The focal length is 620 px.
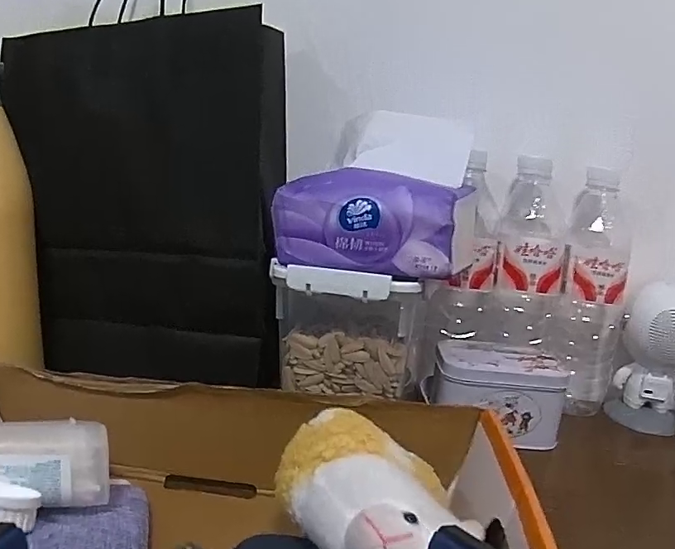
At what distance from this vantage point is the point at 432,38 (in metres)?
0.543

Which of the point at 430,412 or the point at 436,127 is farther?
the point at 436,127

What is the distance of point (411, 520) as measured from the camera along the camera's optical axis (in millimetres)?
212

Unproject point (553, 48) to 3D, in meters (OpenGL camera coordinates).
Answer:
(0.209, 0.218, -0.533)

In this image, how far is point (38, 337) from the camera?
439 mm

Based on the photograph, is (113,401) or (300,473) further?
(113,401)

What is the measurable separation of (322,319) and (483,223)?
6.94 inches

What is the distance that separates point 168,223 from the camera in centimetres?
48.2

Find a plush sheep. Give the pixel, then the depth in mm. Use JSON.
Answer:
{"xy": [369, 516], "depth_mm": 209}

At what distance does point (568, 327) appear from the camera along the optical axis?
52.9 cm

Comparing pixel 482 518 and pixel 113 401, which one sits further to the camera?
pixel 113 401

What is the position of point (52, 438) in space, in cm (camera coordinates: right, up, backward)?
(-13.7, -7.7, -26.7)

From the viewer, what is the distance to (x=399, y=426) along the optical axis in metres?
0.348

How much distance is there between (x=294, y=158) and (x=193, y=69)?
0.471 ft

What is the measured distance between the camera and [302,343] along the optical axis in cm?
46.7

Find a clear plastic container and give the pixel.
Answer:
[31, 453]

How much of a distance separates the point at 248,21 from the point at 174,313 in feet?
0.792

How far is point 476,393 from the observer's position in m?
0.455

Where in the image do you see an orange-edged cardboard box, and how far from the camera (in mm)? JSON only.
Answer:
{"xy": [511, 468], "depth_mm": 273}

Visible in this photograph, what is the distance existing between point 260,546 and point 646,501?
0.294m
